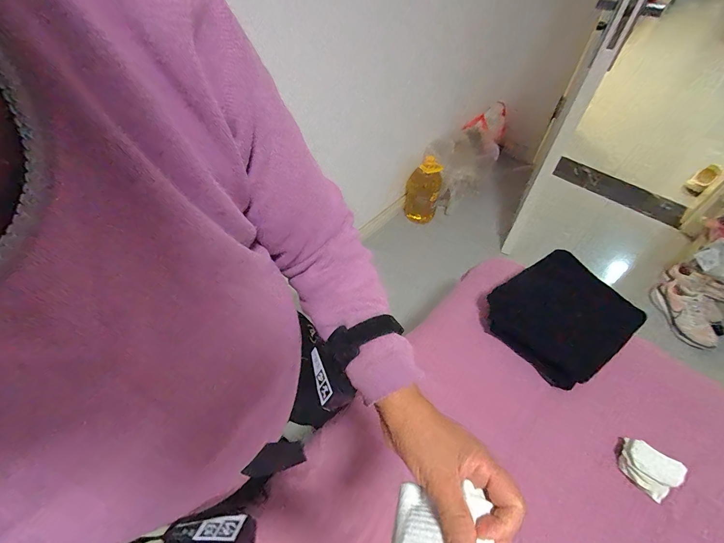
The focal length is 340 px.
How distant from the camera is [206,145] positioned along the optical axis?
7.24 inches

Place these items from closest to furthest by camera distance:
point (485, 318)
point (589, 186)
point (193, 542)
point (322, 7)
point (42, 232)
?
point (42, 232) → point (193, 542) → point (485, 318) → point (322, 7) → point (589, 186)

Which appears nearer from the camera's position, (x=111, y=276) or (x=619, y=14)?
(x=111, y=276)

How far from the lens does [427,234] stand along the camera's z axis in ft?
5.92

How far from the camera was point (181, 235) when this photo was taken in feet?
0.58

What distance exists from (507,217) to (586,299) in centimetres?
100.1

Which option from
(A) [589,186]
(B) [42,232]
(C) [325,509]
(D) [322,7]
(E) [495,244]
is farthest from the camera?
(A) [589,186]

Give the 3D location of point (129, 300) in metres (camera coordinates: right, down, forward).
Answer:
(-0.113, 0.014, 0.164)

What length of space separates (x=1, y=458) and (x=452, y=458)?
0.27 m

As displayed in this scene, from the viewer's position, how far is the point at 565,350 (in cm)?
73.5

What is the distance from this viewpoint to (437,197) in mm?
1713

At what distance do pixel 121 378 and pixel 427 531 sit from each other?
9.80 inches

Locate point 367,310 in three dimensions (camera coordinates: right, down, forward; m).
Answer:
(0.005, 0.039, 0.331)

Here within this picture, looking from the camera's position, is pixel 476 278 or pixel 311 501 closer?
pixel 311 501

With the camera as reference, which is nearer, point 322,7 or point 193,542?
point 193,542

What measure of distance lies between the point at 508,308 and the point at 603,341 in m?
0.20

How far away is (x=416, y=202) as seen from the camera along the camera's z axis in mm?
1754

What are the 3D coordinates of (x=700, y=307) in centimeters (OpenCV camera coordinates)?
(131.7, 13.8, 130.9)

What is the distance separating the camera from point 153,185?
15.7cm

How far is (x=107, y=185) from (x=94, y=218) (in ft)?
0.05

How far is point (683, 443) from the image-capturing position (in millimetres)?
672

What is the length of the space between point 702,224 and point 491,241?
3.017 ft

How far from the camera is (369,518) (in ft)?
1.98
